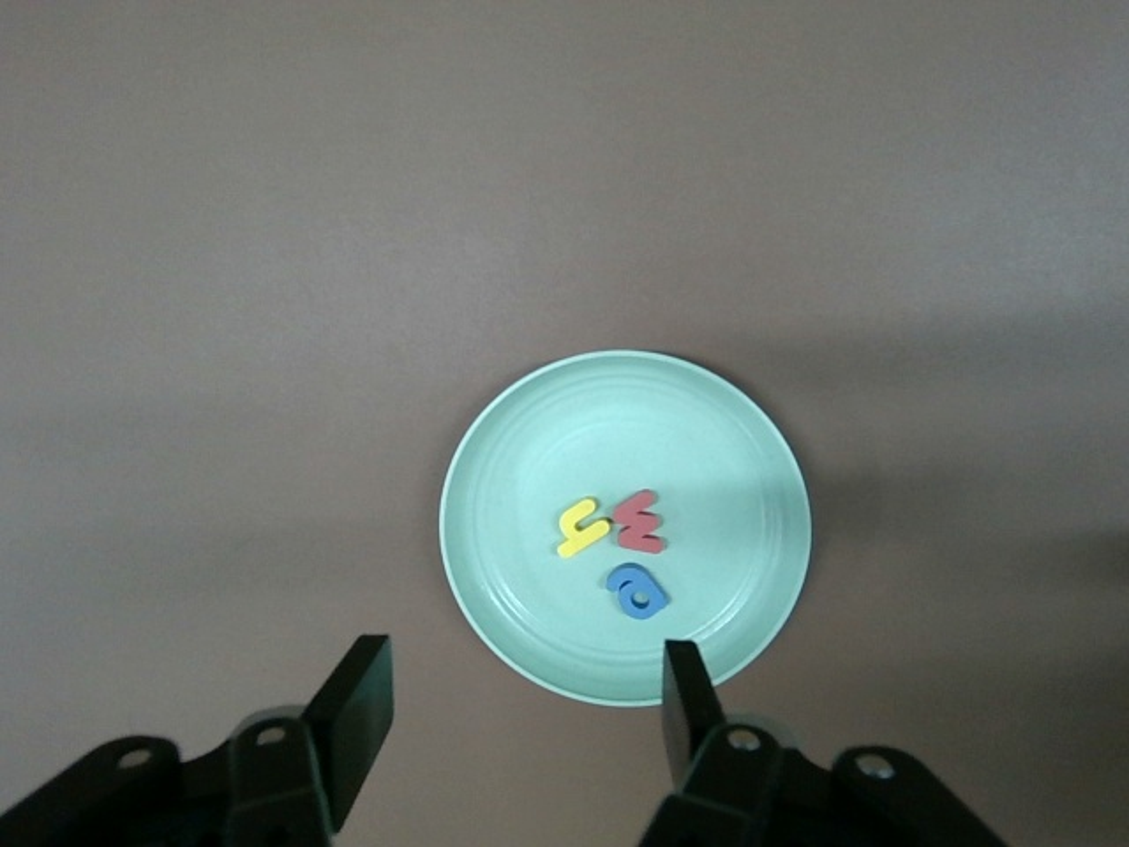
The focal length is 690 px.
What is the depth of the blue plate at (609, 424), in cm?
37.6
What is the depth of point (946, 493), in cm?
37.3
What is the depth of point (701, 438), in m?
0.38
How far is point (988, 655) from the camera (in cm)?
38.4
